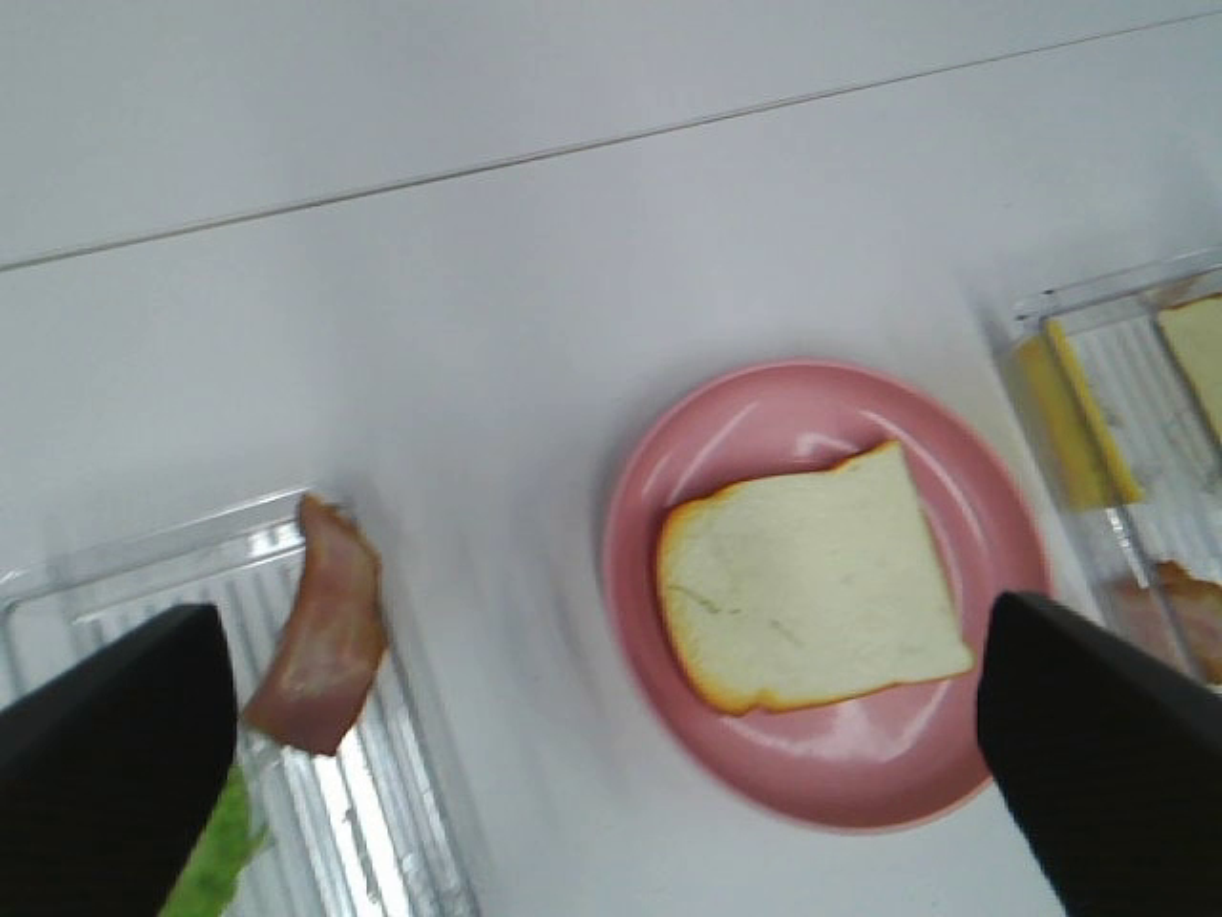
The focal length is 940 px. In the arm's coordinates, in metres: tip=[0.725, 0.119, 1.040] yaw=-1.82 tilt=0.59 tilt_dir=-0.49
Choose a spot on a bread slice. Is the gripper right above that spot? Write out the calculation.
Bread slice: pixel (804, 593)
Where the gripper would land: (481, 627)
Error right in the image: about 0.140 m
Error up in the image: about 0.016 m
Image right, in the arm's axes = (cos(yaw), sin(yaw)) = (cos(-1.82), sin(-1.82)) = (-0.247, -0.969)
Image up, in the arm's axes = (-sin(yaw), cos(yaw)) = (0.969, -0.247)
Move = error right * image right + error up * image up = 0.140 * (-0.247, -0.969) + 0.016 * (0.969, -0.247) = (-0.019, -0.140) m
New position = tip + move = (0.725, 0.119) + (-0.019, -0.140) = (0.706, -0.021) m
Length of the move = sqrt((-0.019)^2 + (-0.140)^2) = 0.141 m
Lined up (within 0.02 m)? 0.141 >= 0.02, so no
